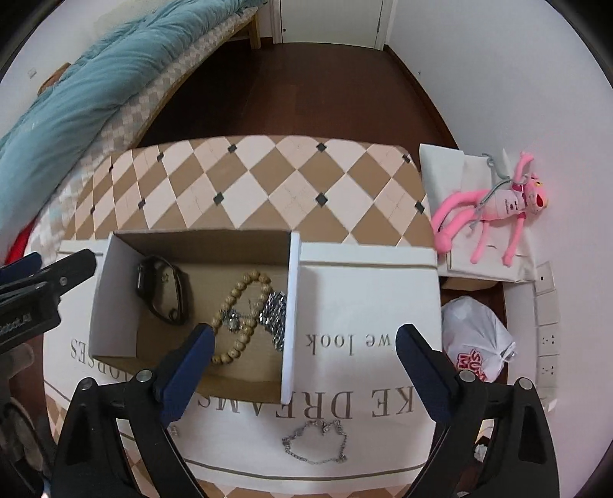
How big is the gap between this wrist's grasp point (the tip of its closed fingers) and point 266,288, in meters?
0.10

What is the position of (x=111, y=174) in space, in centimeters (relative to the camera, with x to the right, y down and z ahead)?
(-33.2, -14.7, 28.4)

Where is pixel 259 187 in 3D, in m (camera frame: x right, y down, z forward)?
(-0.054, -0.085, 0.267)

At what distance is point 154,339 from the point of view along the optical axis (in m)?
0.20

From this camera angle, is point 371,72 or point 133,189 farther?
point 371,72

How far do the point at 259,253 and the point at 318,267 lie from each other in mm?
62

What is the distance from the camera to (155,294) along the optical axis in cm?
21.8

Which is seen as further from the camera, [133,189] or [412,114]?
[412,114]

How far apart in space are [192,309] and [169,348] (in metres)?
0.05

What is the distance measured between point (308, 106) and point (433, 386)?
4.006ft

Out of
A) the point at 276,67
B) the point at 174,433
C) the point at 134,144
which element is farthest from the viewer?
the point at 276,67

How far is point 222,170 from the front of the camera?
0.28 metres

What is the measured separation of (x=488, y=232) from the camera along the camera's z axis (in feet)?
1.77

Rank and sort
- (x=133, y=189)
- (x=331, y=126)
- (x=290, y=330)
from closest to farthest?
(x=290, y=330), (x=133, y=189), (x=331, y=126)

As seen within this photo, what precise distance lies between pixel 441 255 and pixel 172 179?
1.903 ft

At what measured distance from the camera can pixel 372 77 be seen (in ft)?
3.74

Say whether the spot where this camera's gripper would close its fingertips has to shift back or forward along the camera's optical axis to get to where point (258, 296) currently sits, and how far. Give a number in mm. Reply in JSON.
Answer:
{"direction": "forward", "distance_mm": 91}

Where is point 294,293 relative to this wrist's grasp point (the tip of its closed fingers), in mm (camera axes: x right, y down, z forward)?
(-8, -15, 24)

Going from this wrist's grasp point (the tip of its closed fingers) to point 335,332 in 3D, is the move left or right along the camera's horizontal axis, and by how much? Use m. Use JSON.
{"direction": "right", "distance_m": 0.027}

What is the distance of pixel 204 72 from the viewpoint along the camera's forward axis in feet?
3.85

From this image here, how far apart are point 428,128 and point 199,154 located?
1.19 meters

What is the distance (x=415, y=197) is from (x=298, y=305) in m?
0.19

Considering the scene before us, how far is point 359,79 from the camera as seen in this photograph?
3.657 feet

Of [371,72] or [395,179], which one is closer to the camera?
[395,179]

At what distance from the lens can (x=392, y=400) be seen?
0.622ft

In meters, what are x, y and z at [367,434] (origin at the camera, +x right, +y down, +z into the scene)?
(0.060, 0.168, 0.177)

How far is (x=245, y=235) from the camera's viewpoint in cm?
17.9
